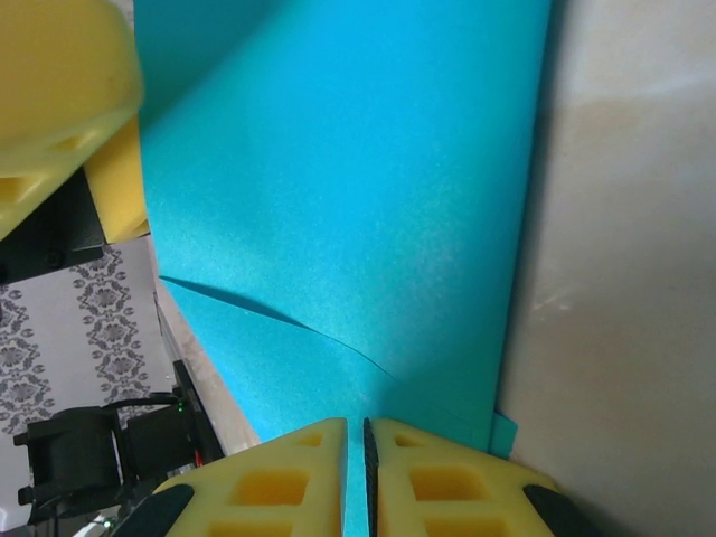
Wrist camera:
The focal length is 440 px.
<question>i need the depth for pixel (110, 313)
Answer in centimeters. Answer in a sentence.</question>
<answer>From where the picture was taken, pixel (110, 313) is about 66.9 cm away.</answer>
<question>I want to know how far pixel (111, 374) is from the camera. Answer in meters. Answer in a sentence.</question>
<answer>Pixel (111, 374) lies at roughly 0.695 m from the camera.</answer>
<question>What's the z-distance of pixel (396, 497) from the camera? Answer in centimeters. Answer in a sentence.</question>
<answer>From where the picture was taken, pixel (396, 497) is about 6.0 cm away.</answer>
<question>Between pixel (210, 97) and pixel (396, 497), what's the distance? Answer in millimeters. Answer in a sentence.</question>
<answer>The distance of pixel (210, 97) from pixel (396, 497) is about 87 mm.</answer>
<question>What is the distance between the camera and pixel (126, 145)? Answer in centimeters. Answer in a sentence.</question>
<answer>Relative to the camera, pixel (126, 145) sits at a depth of 10.8 cm.</answer>
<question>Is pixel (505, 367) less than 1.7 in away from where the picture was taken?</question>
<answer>no</answer>
